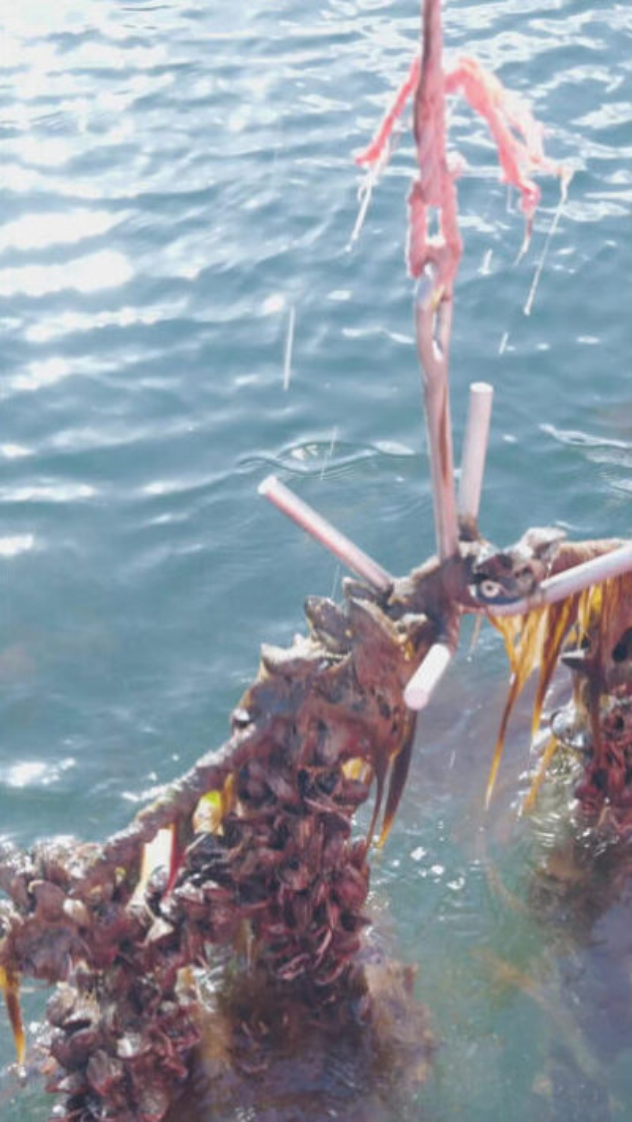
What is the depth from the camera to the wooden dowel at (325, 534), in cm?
315.4
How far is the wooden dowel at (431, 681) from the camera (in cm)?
287.2
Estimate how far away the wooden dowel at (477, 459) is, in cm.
316.4
